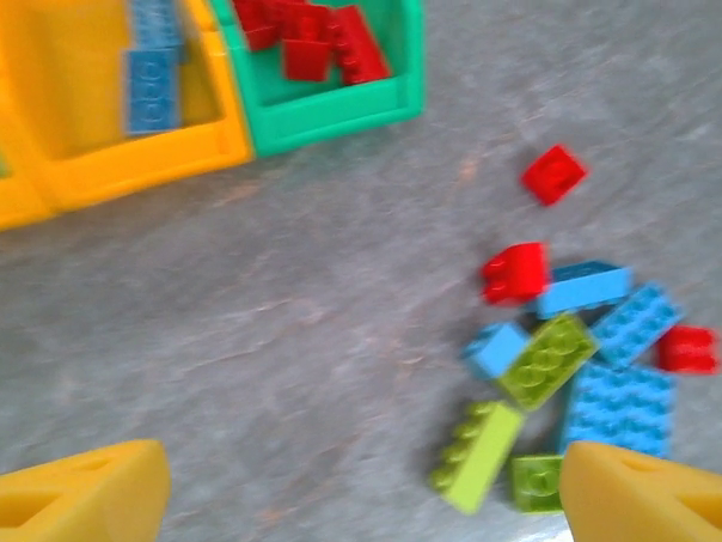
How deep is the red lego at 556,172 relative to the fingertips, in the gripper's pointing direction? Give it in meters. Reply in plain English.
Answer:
Depth-wise, along the approach, the red lego at 556,172 lies in front of the fingers by 0.271 meters.
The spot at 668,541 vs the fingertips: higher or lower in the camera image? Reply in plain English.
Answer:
In the camera image, the spot at 668,541 appears lower than the fingertips.
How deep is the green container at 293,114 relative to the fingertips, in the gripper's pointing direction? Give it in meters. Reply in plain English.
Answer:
Depth-wise, along the approach, the green container at 293,114 lies in front of the fingers by 0.243 meters.
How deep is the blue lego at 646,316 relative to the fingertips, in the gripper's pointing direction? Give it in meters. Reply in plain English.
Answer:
Depth-wise, along the approach, the blue lego at 646,316 lies in front of the fingers by 0.212 meters.
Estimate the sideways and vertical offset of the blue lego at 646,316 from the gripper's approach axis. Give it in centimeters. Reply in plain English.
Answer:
To center the blue lego at 646,316 on the tool axis, the gripper moves 19.2 centimeters to the right and 8.4 centimeters down.
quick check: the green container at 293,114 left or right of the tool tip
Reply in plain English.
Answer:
For alignment with the green container at 293,114, the direction of travel is left.
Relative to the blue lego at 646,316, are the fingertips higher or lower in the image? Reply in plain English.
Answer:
The fingertips are lower in the image.
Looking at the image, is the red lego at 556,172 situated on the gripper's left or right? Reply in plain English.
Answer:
To reach the red lego at 556,172, the hand has to go right.
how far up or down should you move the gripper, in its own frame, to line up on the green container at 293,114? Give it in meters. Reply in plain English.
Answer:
The up/down offset of the green container at 293,114 from the tool axis, in gripper coordinates, is 0.042 meters up.
